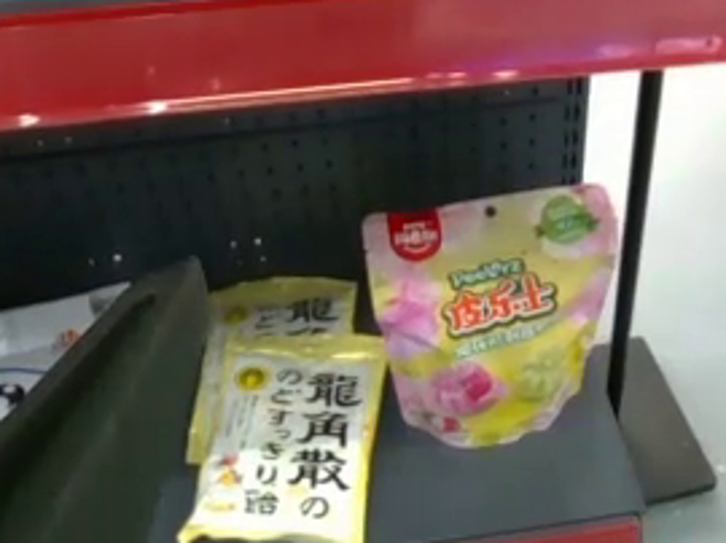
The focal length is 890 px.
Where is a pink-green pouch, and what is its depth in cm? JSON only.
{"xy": [493, 348], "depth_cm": 64.3}
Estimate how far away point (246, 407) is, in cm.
69.3
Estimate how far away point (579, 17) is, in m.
0.34
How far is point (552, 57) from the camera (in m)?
0.35
